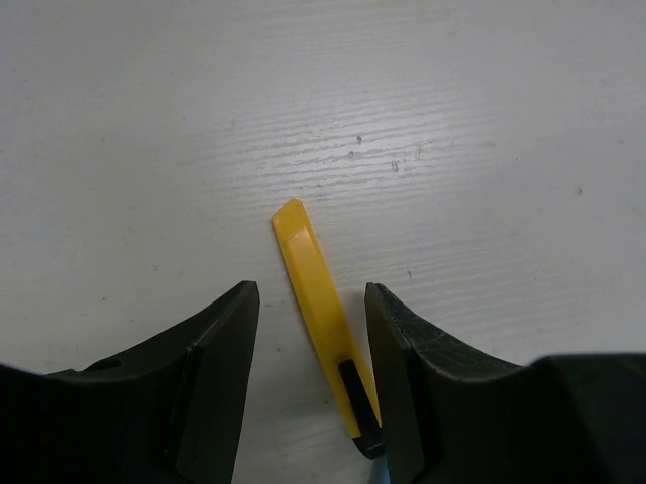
the thin yellow plastic pen estimated length ... 10.1 cm.
the thin yellow plastic pen breadth ... 1.5 cm.
sensor-to-white table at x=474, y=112 distance ... 16.7 cm.
the thin yellow plastic pen distance from viewpoint ... 14.9 cm.
